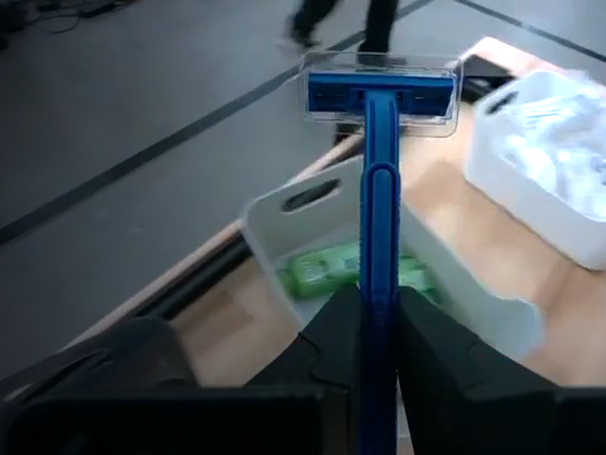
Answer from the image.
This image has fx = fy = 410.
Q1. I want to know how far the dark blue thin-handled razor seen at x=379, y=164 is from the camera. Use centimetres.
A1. 10.1 centimeters

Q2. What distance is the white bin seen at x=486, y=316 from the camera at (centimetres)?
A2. 30.3 centimeters

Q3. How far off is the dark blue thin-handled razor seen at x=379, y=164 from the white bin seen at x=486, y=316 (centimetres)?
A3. 25.1 centimeters

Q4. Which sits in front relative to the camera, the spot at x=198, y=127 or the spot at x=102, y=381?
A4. The spot at x=102, y=381

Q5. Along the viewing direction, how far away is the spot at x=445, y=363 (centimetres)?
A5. 6.4 centimeters

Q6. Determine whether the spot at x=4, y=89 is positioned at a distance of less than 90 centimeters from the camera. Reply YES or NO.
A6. NO

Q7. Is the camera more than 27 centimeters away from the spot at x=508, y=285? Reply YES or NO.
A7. YES

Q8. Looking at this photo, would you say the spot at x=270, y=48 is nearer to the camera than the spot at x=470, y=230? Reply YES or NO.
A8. NO

